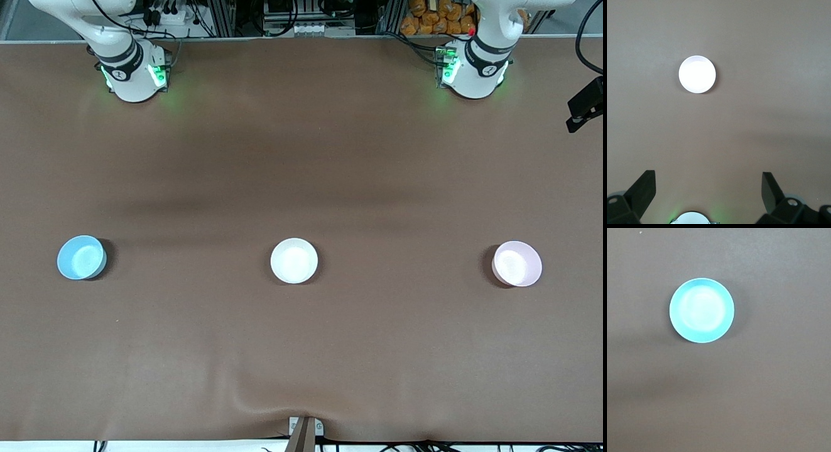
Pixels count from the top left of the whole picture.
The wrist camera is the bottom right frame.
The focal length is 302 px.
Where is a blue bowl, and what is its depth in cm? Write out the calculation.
Position in the image: (702, 310)
Edges: (678, 287), (724, 333)
Apparent size = √((724 - 678)² + (333 - 287)²) = 65 px
Physical size ≈ 12.4 cm
Distance from the camera = focal length × physical size / apparent size = 302 × 12.4 / 65 = 57.6 cm
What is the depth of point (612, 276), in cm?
59.2
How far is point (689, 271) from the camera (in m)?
0.588
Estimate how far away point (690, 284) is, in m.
0.570
